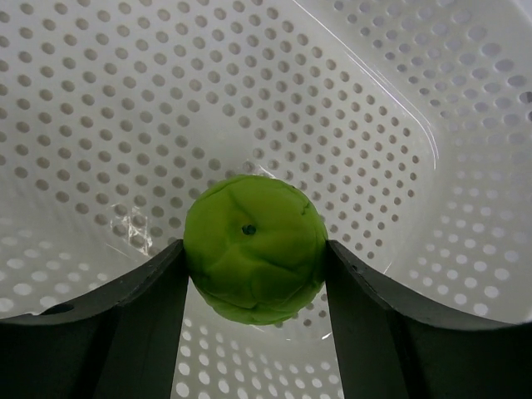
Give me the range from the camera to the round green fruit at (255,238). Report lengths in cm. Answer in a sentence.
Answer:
The camera is separated from the round green fruit at (255,238) by 12.6 cm.
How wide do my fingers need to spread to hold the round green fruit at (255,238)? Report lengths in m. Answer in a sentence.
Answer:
The round green fruit at (255,238) is approximately 0.057 m in width.
